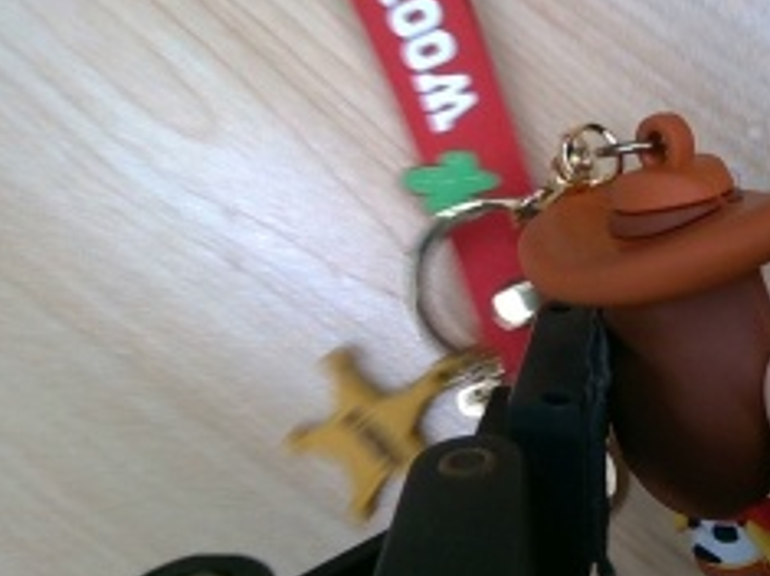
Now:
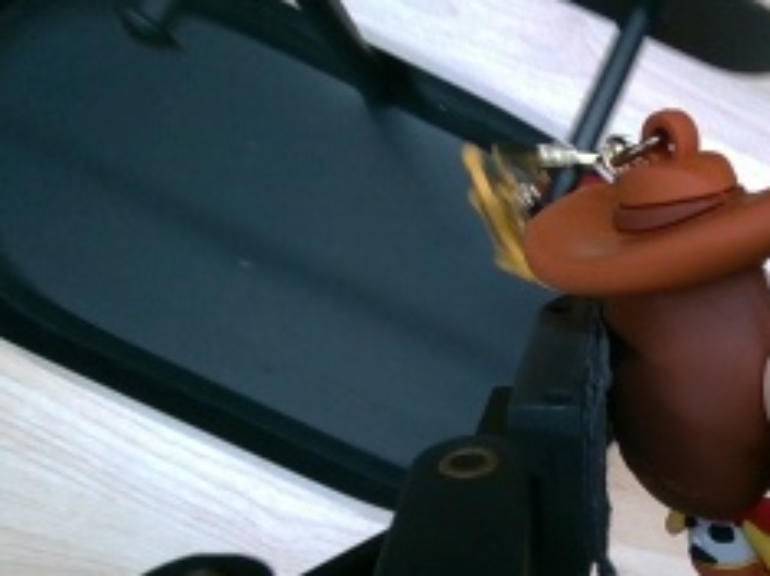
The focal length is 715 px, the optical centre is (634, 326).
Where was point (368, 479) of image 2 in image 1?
out of view
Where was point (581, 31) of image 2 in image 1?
out of view
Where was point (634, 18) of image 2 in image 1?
out of view
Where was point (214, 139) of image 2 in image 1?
out of view
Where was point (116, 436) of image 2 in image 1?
out of view
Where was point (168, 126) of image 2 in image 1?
out of view
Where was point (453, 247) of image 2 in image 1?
out of view
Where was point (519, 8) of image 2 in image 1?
out of view
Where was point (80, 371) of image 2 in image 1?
out of view
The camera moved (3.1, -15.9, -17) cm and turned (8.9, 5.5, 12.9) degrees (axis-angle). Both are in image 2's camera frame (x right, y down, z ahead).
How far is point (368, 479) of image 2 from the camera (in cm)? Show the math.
Same point in image 1: out of view, so can't triangulate
Depth by eye ≈ 28.7 cm
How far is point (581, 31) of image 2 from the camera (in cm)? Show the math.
Same point in image 1: out of view, so can't triangulate
Depth by eye ≈ 30.2 cm
